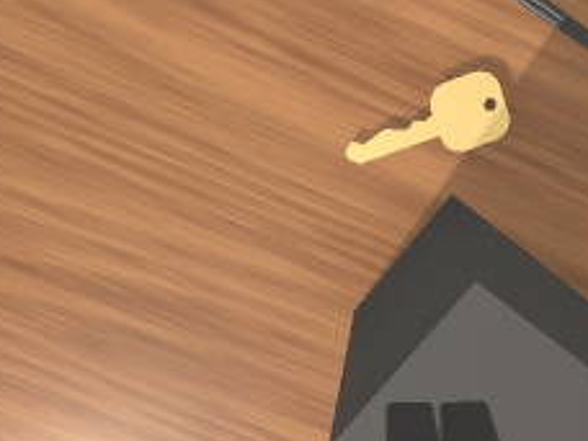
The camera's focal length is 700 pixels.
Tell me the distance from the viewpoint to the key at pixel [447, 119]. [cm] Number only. 21.1
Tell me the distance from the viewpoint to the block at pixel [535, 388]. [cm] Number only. 14.7
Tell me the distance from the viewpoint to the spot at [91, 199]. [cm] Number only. 24.0
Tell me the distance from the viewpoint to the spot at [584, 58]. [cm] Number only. 20.3
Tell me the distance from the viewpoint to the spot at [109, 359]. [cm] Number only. 25.6
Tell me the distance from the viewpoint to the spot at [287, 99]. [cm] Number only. 22.1
